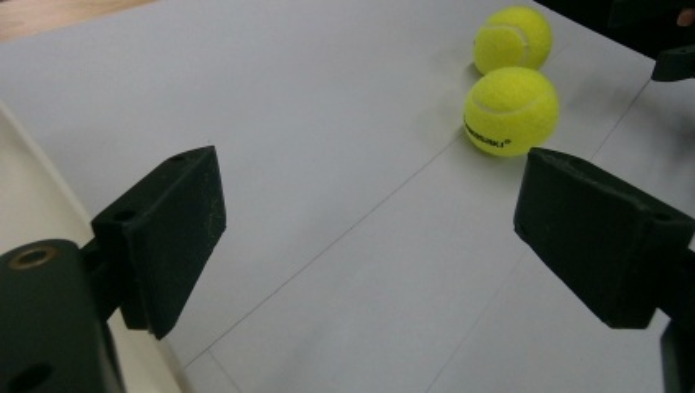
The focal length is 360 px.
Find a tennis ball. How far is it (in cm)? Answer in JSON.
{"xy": [512, 105], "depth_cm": 24.2}
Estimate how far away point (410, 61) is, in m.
0.35
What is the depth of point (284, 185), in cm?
23.9
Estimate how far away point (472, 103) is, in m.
0.26
